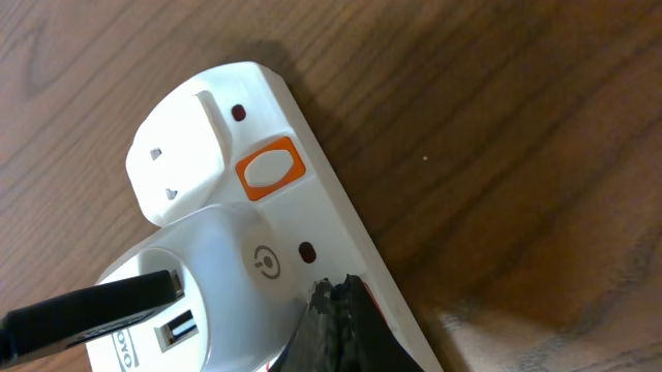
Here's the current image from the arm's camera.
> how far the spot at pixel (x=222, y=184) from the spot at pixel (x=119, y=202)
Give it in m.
about 0.103 metres
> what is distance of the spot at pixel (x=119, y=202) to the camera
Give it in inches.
about 7.2 inches
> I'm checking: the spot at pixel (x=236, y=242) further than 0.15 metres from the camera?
no
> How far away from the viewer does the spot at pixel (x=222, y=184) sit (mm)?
about 116 millimetres
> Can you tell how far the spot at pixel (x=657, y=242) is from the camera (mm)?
about 86 millimetres
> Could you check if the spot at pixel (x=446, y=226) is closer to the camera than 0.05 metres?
no
